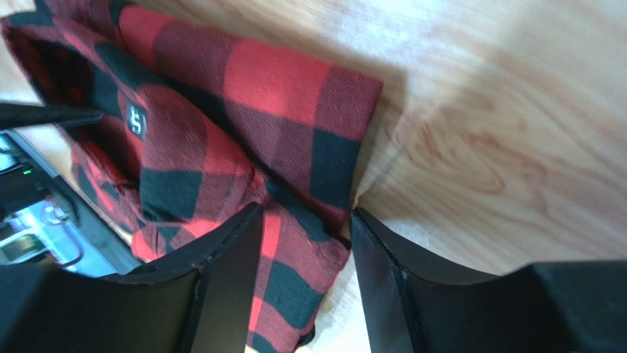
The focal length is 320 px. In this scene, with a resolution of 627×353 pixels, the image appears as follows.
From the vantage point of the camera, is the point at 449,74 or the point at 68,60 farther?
the point at 68,60

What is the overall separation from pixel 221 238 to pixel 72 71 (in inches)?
6.54

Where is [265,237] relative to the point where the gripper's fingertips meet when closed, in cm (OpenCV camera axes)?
(-2.3, 1.5, 1.7)

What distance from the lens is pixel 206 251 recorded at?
0.089 meters

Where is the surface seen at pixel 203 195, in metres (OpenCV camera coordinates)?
(-0.047, 0.009, 0.140)

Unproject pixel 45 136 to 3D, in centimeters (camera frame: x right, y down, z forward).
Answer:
(-34.6, -5.1, 41.0)

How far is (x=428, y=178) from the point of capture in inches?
4.78

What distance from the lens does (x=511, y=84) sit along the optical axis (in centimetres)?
9.2

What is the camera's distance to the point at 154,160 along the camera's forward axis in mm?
125

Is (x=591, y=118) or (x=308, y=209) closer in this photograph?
(x=591, y=118)

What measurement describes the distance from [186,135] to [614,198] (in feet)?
0.466

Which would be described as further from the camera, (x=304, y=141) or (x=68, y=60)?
(x=68, y=60)

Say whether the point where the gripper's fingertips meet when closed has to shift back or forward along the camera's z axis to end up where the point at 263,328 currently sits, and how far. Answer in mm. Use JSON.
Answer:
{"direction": "forward", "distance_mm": 61}

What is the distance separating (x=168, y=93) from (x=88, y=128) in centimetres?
11.9

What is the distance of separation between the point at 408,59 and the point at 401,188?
0.051 m

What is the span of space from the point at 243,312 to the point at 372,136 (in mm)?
82

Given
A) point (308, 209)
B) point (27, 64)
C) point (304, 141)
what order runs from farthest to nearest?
point (27, 64) > point (308, 209) > point (304, 141)

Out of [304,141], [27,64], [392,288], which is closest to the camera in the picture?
[392,288]

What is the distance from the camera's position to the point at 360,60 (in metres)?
0.115

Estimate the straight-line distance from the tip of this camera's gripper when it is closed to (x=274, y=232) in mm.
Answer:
24

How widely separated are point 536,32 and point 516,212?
0.058 m

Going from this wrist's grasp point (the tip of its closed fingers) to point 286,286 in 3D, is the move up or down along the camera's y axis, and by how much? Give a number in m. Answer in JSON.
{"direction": "down", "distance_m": 0.046}

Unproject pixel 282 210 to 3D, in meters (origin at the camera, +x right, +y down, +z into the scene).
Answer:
(-0.013, 0.016, 0.147)

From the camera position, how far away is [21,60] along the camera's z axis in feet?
0.583

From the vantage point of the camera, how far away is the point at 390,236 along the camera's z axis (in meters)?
0.101

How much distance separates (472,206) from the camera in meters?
0.116

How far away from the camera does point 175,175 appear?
0.131m
